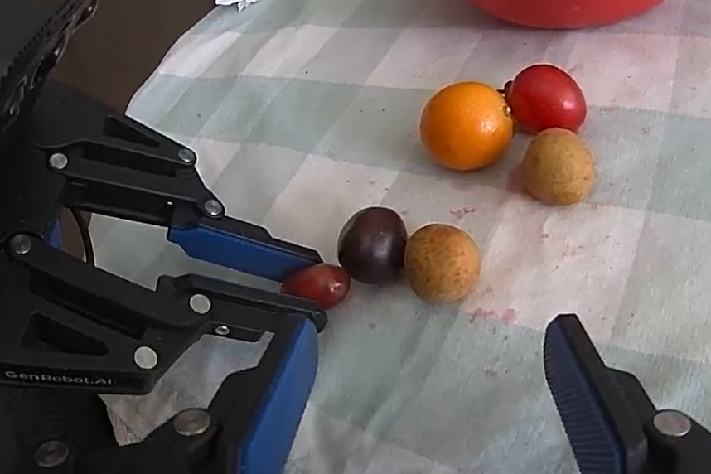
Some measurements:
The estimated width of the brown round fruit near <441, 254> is 2.5 cm.
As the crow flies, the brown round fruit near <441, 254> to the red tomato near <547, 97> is 7.7 cm.
